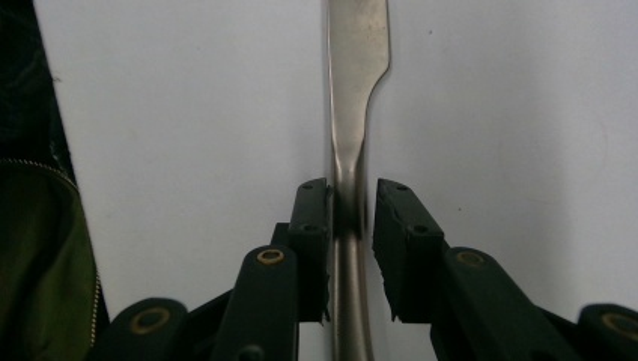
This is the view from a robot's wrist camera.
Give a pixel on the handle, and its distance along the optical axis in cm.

<357, 45>, 11.1 cm

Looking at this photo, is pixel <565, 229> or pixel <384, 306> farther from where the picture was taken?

pixel <565, 229>

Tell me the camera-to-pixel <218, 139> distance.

11.2 cm

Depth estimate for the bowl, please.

not found

